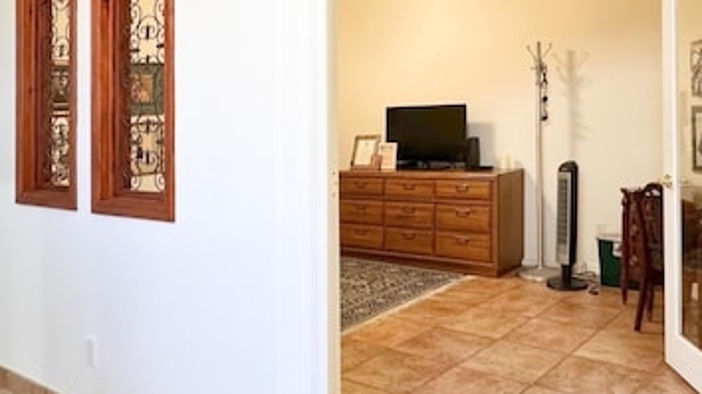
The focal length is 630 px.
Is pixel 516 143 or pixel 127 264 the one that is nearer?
pixel 127 264

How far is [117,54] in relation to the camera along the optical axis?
8.38 ft

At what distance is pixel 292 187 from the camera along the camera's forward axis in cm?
192

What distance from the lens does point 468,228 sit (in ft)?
16.5

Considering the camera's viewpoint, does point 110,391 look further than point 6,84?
No

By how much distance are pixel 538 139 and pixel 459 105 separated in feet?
2.38

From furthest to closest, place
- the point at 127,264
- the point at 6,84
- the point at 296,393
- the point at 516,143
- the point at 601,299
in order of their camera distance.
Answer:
the point at 516,143
the point at 601,299
the point at 6,84
the point at 127,264
the point at 296,393

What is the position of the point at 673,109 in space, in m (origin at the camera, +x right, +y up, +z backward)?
(1.52, 0.42, -2.97)

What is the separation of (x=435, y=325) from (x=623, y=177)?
2035 mm

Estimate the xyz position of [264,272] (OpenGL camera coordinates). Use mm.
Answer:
(-270, -231, -1992)

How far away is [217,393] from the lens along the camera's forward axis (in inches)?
85.7

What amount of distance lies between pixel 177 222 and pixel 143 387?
2.24 ft

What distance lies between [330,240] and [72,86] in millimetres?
1490

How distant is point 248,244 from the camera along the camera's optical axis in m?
2.03

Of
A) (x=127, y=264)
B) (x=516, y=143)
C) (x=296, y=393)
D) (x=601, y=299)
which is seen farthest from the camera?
(x=516, y=143)

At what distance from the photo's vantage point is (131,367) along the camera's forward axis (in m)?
2.50

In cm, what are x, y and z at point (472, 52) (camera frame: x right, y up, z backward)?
(108, 129, -551)

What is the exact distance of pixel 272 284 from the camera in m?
1.97

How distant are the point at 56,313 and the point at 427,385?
5.72 feet

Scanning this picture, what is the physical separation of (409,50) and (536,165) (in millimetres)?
1652

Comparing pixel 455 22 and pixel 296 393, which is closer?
pixel 296 393

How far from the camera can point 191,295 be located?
2.22 metres

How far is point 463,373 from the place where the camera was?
3251 mm
